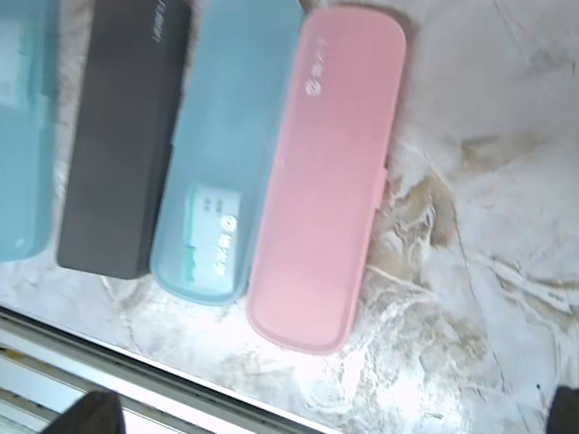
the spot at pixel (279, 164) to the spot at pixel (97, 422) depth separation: 218 mm
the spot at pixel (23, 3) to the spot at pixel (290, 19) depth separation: 66 mm
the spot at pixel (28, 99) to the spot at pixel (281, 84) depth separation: 62 mm
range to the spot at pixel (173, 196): 336 mm
